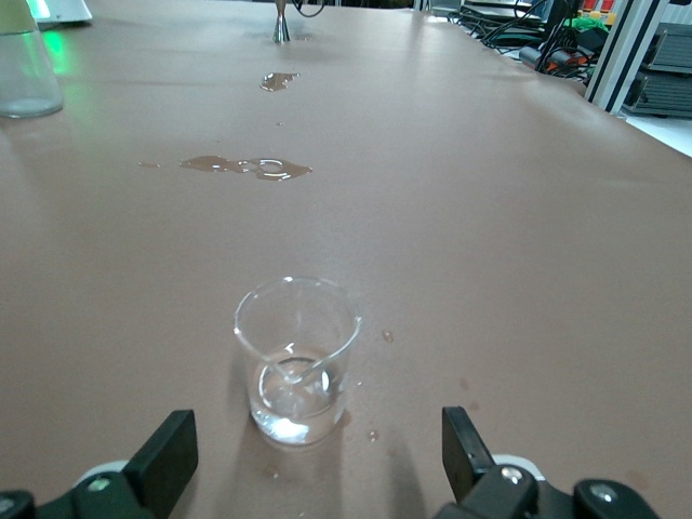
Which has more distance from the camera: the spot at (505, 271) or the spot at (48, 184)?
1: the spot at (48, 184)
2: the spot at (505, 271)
1
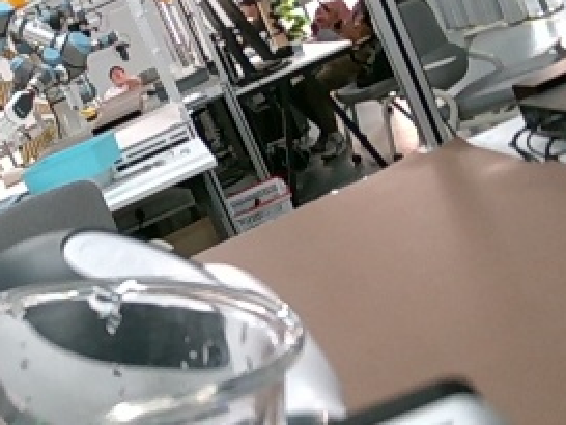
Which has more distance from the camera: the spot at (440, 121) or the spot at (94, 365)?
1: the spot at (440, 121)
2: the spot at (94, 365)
1
